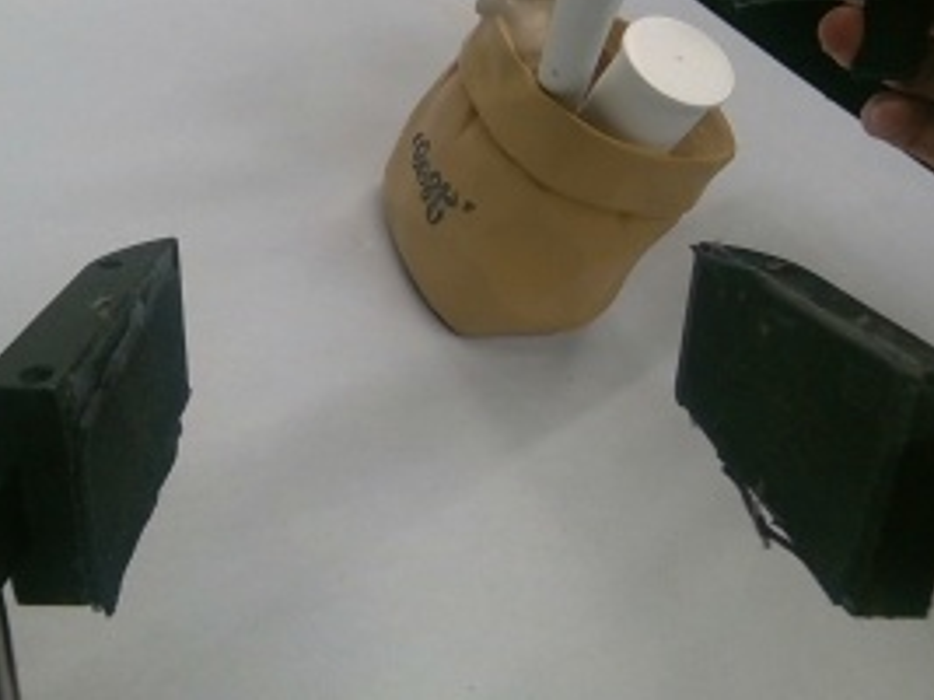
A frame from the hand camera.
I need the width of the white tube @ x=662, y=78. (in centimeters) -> ~2.2 cm
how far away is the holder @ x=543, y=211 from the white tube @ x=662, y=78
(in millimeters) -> ~42 mm
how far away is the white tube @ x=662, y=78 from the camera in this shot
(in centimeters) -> ~16.3 cm
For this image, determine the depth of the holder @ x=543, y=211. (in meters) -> ~0.190 m
